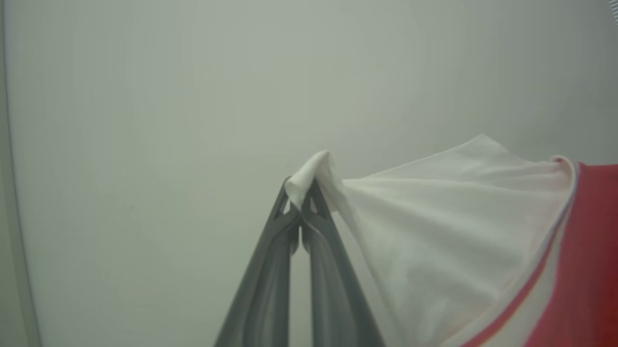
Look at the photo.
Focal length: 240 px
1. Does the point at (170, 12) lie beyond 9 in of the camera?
yep
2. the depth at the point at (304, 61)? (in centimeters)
53.0 cm
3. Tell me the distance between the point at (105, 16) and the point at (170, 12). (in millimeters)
130 mm
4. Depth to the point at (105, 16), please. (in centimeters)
45.5 cm
